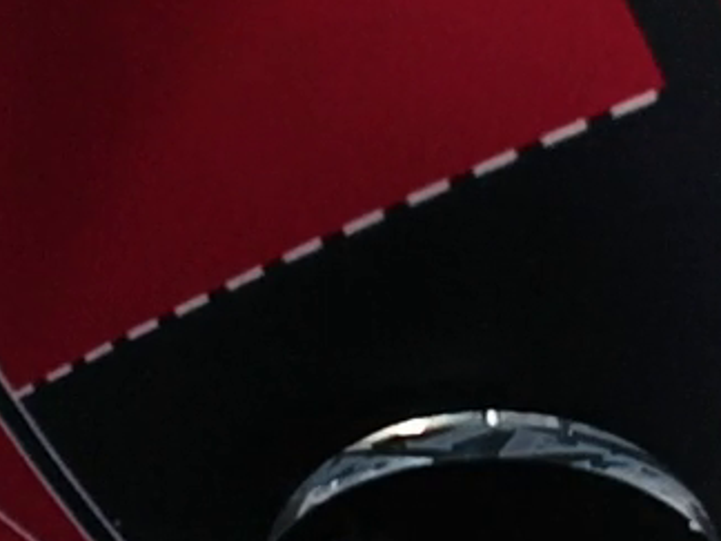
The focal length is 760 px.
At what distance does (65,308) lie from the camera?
0.090 metres

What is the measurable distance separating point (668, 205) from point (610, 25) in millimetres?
19

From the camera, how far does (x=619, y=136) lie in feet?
0.235

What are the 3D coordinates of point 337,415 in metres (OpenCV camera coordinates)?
(-0.003, 0.017, 0.087)

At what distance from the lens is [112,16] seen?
0.256ft

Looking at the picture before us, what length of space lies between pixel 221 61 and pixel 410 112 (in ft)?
0.068

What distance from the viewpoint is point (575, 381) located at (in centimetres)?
8.0

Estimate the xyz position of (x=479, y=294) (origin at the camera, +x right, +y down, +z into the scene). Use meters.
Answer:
(0.013, 0.003, 0.080)

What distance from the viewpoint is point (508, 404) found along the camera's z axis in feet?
0.271

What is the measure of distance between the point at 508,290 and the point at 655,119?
0.024 meters

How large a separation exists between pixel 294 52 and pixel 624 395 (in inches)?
2.01

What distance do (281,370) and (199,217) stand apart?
2.0cm

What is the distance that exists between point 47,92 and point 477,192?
0.166ft

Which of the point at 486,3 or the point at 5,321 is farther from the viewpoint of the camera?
the point at 5,321

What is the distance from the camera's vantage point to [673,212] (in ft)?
0.238

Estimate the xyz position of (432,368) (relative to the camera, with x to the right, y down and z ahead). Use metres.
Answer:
(0.008, 0.011, 0.083)

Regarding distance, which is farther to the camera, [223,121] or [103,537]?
[103,537]

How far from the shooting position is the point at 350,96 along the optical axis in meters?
0.076

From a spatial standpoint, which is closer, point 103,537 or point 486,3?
point 486,3

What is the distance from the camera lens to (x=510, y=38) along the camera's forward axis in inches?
2.80

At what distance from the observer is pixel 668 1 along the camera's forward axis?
6.7cm
